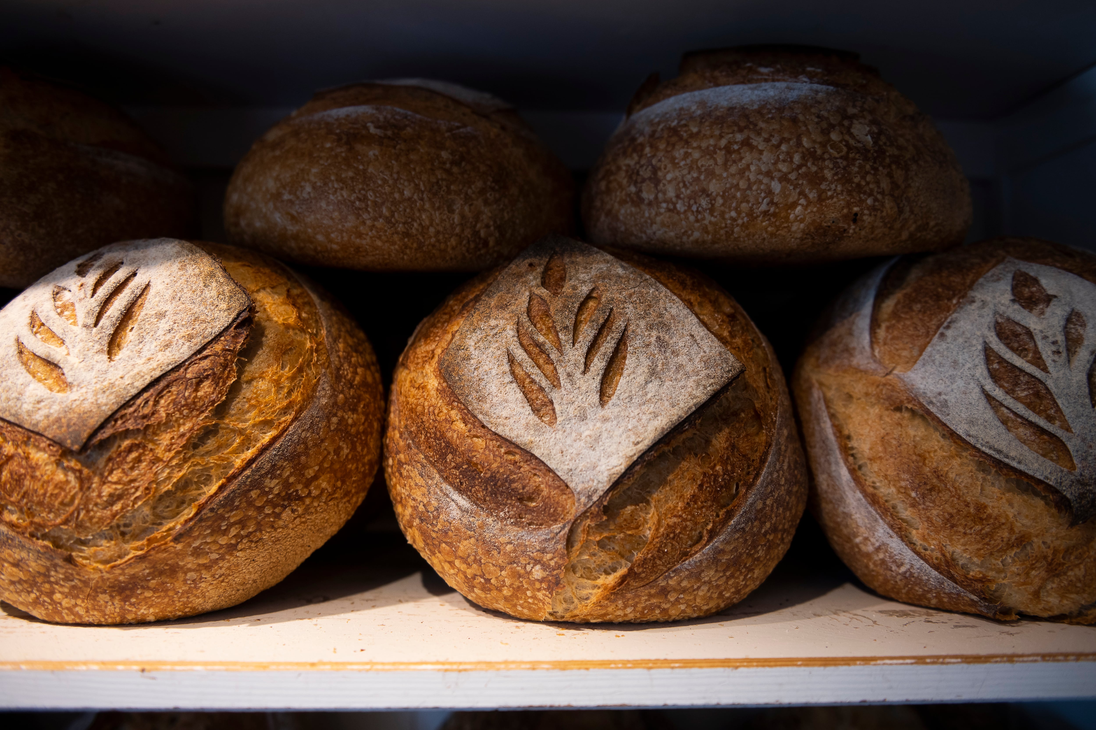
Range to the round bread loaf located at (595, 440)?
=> 33.9 centimeters.
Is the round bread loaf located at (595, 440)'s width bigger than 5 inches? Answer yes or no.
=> Yes.
